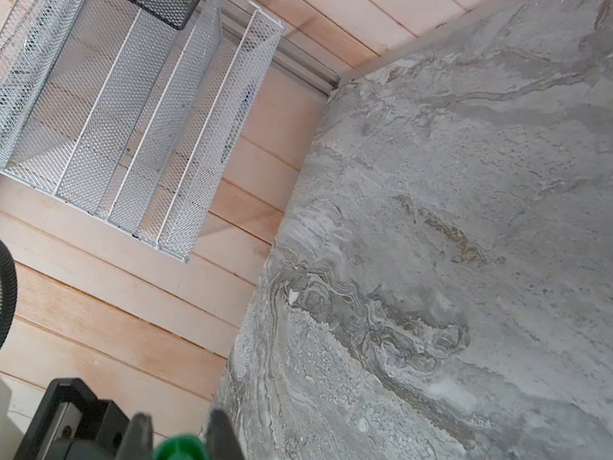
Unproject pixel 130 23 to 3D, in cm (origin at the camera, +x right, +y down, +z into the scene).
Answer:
(-23.1, -26.0, 49.9)

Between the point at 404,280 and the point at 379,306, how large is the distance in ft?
0.108

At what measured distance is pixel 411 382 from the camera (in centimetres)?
36.7

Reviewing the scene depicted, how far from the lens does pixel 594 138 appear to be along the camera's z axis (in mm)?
337

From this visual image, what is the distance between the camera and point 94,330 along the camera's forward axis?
55.9 centimetres

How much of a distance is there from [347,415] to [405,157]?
0.810 ft

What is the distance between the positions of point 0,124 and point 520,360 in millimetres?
525

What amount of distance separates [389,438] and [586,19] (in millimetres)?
331

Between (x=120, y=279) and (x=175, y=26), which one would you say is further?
(x=120, y=279)

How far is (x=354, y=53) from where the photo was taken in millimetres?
655

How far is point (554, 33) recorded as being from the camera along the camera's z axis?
396mm

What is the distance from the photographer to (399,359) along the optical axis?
1.259 feet

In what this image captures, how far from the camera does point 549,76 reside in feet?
1.258

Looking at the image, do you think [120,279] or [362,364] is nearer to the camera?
[362,364]

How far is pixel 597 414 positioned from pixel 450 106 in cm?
27.2

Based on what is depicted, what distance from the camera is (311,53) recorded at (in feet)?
2.237

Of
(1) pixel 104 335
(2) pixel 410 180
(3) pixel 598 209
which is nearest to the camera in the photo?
(3) pixel 598 209

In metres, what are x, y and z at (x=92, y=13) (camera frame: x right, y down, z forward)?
(-0.279, -0.270, 0.478)

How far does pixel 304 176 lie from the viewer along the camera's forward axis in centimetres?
65.7

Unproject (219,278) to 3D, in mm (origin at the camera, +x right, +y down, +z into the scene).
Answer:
(-140, 71, 652)

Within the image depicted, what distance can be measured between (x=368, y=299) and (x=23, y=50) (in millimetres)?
467

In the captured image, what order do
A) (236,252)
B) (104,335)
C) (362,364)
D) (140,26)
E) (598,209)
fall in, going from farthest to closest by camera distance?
(236,252) → (104,335) → (140,26) → (362,364) → (598,209)
